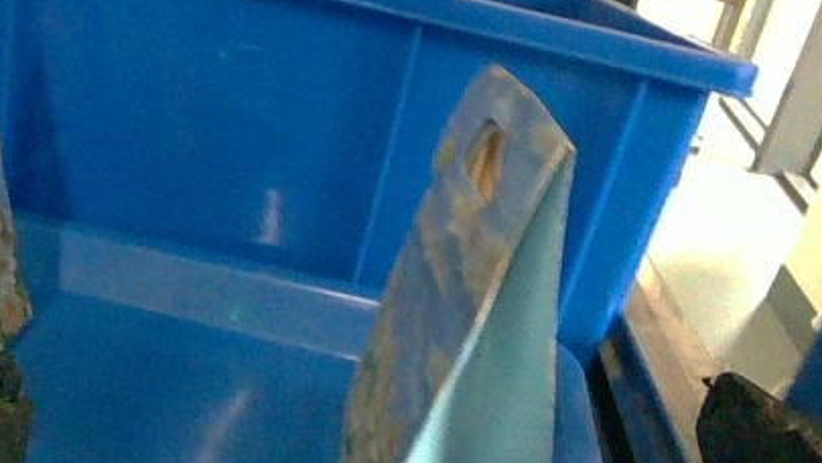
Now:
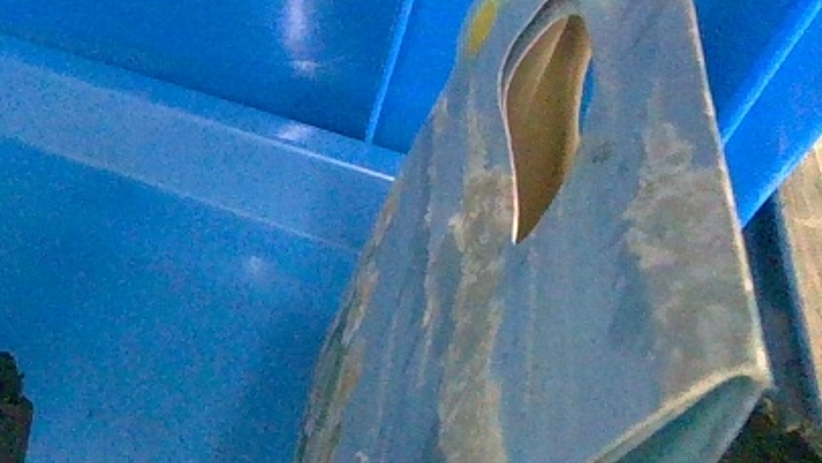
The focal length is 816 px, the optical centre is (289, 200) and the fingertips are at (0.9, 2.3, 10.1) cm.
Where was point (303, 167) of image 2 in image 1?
[312, 298]
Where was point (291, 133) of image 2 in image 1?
[300, 278]
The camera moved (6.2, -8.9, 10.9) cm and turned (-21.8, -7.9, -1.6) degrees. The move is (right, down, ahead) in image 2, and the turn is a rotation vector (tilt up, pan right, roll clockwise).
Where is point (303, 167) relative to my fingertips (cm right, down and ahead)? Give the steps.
Match in image 1: (312, 298)
Lens distortion: small
Corrected for the turn = (312, 298) rotated by (21.8, 7.9, 1.6) degrees = (431, -17)
Parallax in y = -17 - 167 = -184 px
Pixels from centre = -17 - 200 = -217 px
Depth = (focal length * move down - pixels from centre * move ahead) / parallax = (816 * (-8.9) - (-217) * 10.9) / (-184) = (-7262.4 - (-2365.3)) / (-184) = -4897.1 / (-184) = 26.6 cm
Right of the camera = (x - centre x) * depth / focal length = (303 - 289) * 26.6 / 816 = 0.5 cm
Down from the camera = (y - centre y) * depth / focal length = (167 - 200) * 26.6 / 816 = -1.1 cm
From the fingertips = (right, down, depth) - fingertips = (0.5, -1.1, 26.6) - (0.9, 2.3, 10.1) = (-0.4, -3.4, 16.5) cm
If I closed now, would that point be between the fingertips? no
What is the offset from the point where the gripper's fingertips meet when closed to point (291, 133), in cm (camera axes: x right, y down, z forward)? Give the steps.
Match in image 1: (300, 278)
Lens distortion: small
Corrected for the turn = (300, 278) rotated by (21.8, 7.9, 1.6) degrees = (420, -39)
Parallax in y = -39 - 133 = -172 px
Pixels from centre = -39 - 200 = -239 px
Depth = (focal length * move down - pixels from centre * move ahead) / parallax = (816 * (-8.9) - (-239) * 10.9) / (-172) = (-7262.4 - (-2605.1)) / (-172) = -4657.3 / (-172) = 27.1 cm
Right of the camera = (x - centre x) * depth / focal length = (291 - 289) * 27.1 / 816 = 0.1 cm
Down from the camera = (y - centre y) * depth / focal length = (133 - 200) * 27.1 / 816 = -2.2 cm
From the fingertips = (right, down, depth) - fingertips = (0.1, -2.2, 27.1) - (0.9, 2.3, 10.1) = (-0.8, -4.5, 17.0) cm
If I closed now, would that point be between the fingertips? no
